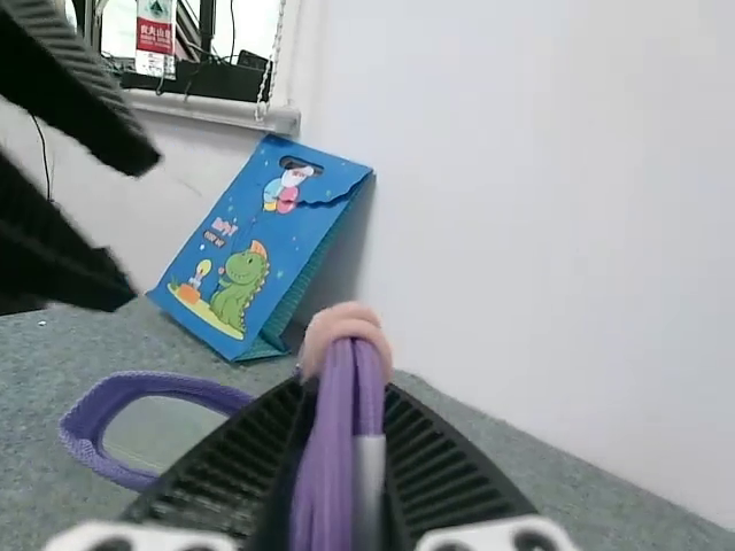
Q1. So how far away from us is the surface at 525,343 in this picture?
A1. approx. 51.6 centimetres

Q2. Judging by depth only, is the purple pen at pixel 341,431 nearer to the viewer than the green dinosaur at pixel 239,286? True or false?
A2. true

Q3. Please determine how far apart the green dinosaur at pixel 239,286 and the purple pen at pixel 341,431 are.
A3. approx. 51.9 centimetres

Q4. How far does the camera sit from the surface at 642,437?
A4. approx. 46.2 centimetres

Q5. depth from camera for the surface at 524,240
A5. approx. 50.7 centimetres

